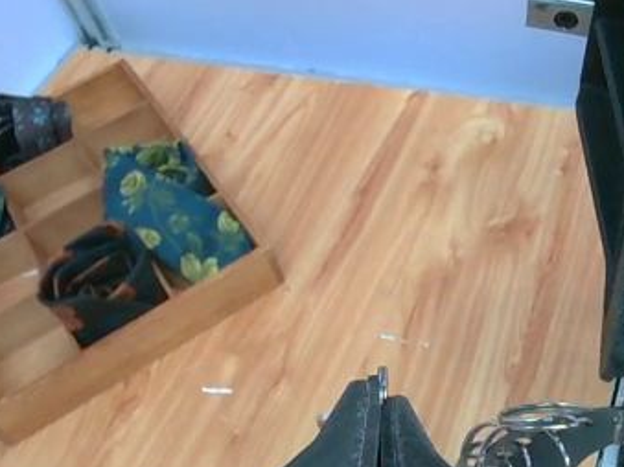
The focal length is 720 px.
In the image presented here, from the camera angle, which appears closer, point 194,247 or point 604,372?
point 604,372

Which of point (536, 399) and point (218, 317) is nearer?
point (536, 399)

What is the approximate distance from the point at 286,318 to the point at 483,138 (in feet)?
0.862

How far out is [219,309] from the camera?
0.612 m

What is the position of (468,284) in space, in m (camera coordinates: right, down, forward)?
(0.130, 0.042, 0.589)

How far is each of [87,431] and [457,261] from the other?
1.092 feet

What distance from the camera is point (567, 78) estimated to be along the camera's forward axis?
74.2 cm

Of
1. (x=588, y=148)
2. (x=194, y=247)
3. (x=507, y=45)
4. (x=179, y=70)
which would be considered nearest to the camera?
(x=588, y=148)

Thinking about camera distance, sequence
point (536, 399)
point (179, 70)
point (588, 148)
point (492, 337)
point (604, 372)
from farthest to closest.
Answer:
point (179, 70)
point (492, 337)
point (536, 399)
point (588, 148)
point (604, 372)

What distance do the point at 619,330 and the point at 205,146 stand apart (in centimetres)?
67.5

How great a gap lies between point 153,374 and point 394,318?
0.205 m

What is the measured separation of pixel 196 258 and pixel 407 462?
55.1cm

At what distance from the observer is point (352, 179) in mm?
698

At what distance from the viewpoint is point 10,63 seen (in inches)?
35.43

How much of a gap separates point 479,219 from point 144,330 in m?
0.299

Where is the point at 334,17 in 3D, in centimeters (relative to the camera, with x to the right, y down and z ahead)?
(2.6, -23.3, 81.3)

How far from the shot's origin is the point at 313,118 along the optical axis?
767 millimetres

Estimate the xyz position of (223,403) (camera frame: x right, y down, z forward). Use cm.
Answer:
(-7.0, 13.5, 56.8)

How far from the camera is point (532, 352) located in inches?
21.04

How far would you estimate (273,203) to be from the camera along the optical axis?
700 millimetres

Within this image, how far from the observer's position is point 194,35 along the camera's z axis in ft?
3.046

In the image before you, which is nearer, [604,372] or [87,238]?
[604,372]

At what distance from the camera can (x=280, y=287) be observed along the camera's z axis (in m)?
0.630
